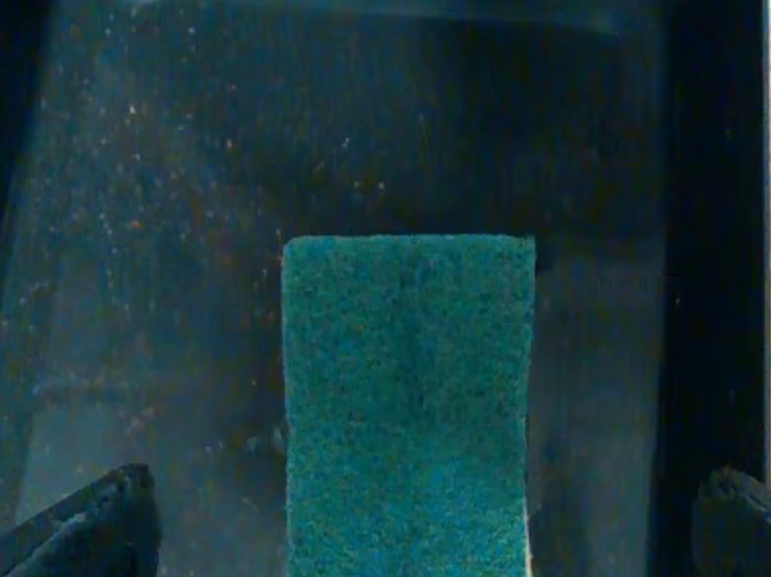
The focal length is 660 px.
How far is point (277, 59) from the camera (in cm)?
18.2
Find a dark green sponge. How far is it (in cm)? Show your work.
Position in the image: (407, 307)
Endpoints: (291, 434), (523, 434)
Apparent size = 523 - 291 = 232 px
Actual size ~ 4.8 cm
Depth = focal length * actual size / apparent size = 660 * 4.8 / 232 = 13.7 cm
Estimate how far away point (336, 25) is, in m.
0.184
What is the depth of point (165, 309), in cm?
16.9
